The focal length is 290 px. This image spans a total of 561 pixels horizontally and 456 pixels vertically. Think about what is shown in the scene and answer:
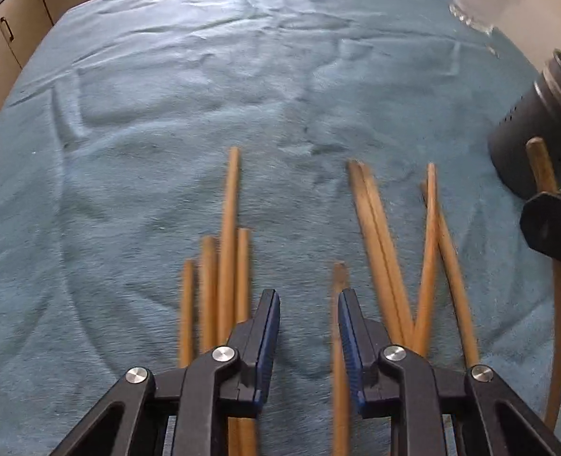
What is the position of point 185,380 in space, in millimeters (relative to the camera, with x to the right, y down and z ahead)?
(-26, 41, 68)

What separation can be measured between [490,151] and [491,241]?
80 millimetres

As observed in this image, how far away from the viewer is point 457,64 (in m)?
0.226

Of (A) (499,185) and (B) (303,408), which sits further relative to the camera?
(A) (499,185)

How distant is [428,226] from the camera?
0.497ft

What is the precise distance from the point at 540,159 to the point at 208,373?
4.67 inches

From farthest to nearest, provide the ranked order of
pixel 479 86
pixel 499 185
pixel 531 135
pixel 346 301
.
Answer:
pixel 479 86 > pixel 499 185 > pixel 531 135 > pixel 346 301

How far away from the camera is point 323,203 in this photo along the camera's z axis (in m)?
0.156

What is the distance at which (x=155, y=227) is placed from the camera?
0.478 feet

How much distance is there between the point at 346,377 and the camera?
12.1 cm

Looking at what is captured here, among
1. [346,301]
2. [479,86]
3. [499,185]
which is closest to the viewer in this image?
[346,301]

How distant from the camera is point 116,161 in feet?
0.525

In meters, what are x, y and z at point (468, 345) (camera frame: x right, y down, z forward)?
(0.099, 0.065, 0.123)

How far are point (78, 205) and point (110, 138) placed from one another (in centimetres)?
5.0

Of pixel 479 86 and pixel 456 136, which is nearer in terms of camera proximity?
pixel 456 136

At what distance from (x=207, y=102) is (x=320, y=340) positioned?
16.2cm

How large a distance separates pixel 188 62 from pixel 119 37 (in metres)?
0.113

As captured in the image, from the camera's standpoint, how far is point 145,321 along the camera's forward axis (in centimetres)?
12.8

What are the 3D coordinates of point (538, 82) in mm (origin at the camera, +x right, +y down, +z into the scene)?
(169, -98, 117)

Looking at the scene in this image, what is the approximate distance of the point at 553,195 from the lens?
55 mm

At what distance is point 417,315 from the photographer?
133 mm

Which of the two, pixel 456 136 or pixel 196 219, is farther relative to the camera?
pixel 456 136

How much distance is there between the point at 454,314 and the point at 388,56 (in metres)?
0.220
